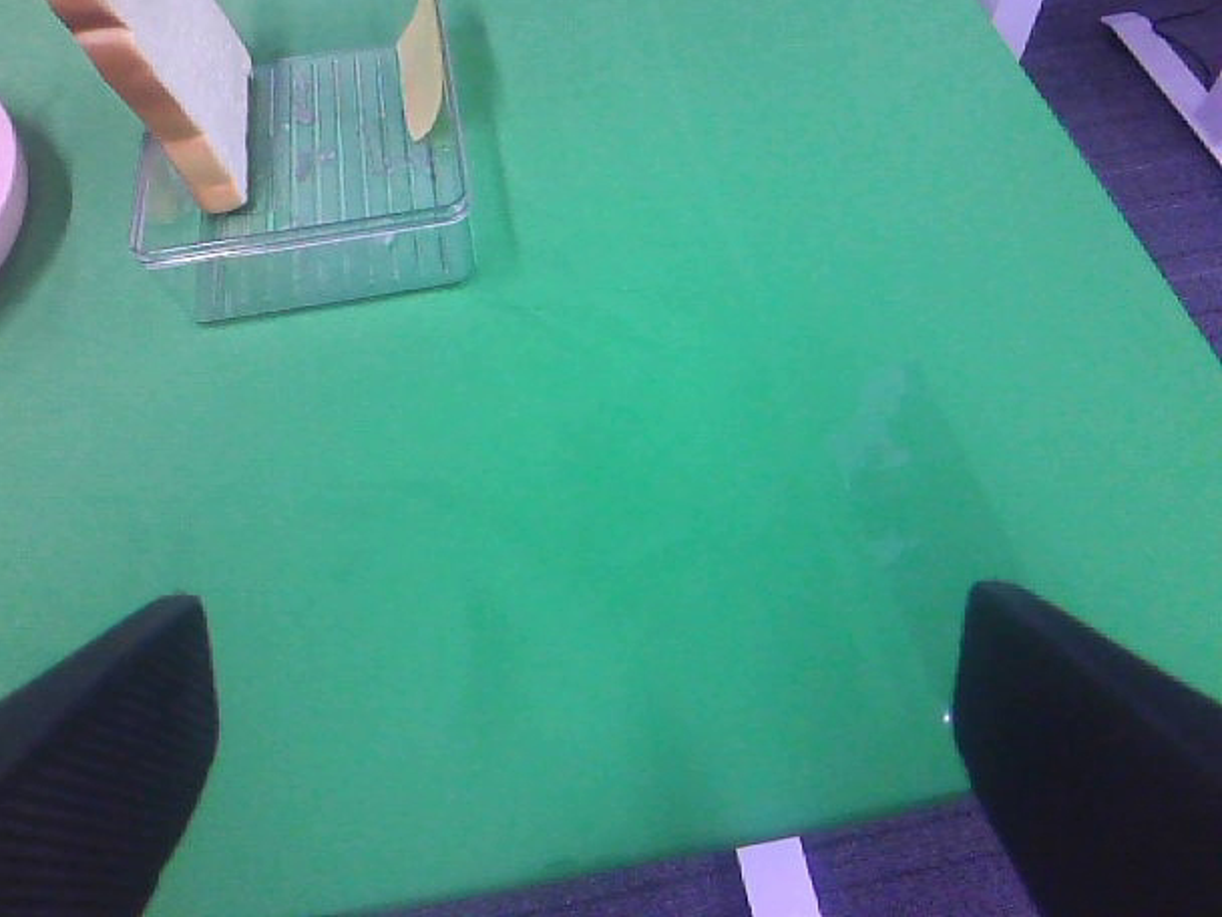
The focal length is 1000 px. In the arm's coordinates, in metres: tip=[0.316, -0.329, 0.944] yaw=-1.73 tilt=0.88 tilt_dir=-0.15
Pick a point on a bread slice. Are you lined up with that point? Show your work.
Bread slice: pixel (143, 13)
Spot straight below the gripper: (574, 845)
Error right in the image ≈ -0.165 m
Error up in the image ≈ 0.295 m
Image right, in the arm's axes = (cos(yaw), sin(yaw)) = (cos(-1.73), sin(-1.73)) = (-0.159, -0.987)
Image up, in the arm's axes = (-sin(yaw), cos(yaw)) = (0.987, -0.159)
Move = error right × image right + error up × image up = -0.165 × (-0.159, -0.987) + 0.295 × (0.987, -0.159) = (0.317, 0.116) m
Target = tip + move = (0.316, -0.329) + (0.317, 0.116) = (0.633, -0.213) m
Length of the move = √(0.317² + 0.116²) = 0.338 m
Lined up (within 0.02 m)? 0.338 ≥ 0.02, so no
